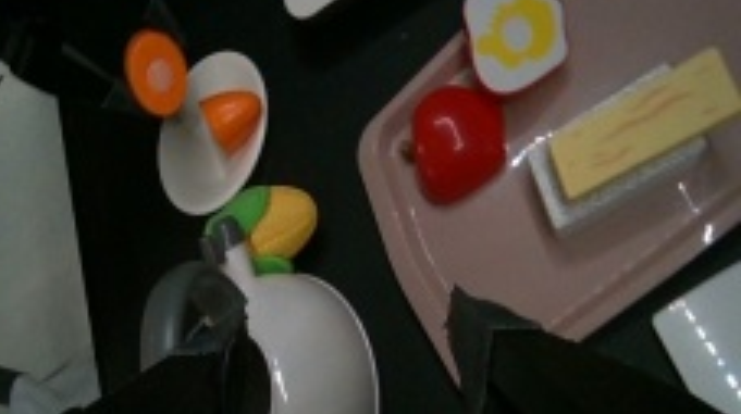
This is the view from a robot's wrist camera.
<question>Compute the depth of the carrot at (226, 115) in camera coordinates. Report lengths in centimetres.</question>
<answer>37 centimetres</answer>
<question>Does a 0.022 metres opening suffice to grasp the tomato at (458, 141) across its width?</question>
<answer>nope</answer>
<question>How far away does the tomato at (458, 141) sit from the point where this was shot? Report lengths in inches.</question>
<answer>11 inches</answer>
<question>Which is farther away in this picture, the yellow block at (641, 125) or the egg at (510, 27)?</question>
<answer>the egg</answer>
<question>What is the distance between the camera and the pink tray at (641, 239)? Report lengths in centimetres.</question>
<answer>25 centimetres</answer>
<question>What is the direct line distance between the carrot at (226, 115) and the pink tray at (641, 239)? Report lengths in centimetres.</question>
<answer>27 centimetres</answer>
